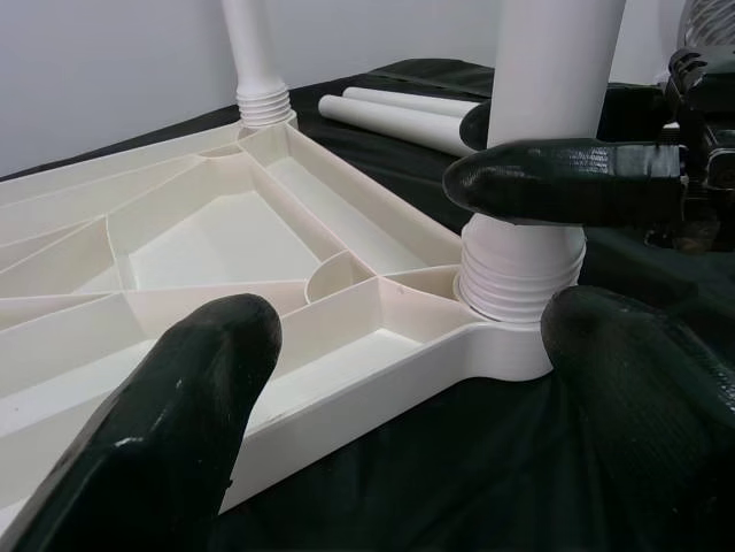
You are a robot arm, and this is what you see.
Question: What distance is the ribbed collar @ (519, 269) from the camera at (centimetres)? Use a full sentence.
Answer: The ribbed collar @ (519, 269) has a depth from the camera of 16.3 cm.

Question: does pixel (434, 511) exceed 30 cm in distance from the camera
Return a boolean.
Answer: false

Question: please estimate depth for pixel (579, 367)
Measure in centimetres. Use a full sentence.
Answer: Pixel (579, 367) lies at roughly 8.6 cm from the camera.

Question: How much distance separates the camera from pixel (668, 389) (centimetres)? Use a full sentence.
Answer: The z-distance from the camera to pixel (668, 389) is 6.4 cm.

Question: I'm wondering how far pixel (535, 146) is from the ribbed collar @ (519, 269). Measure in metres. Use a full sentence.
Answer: The distance separating the ribbed collar @ (519, 269) and pixel (535, 146) is roughly 0.050 m.

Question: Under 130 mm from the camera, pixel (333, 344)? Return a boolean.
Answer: false

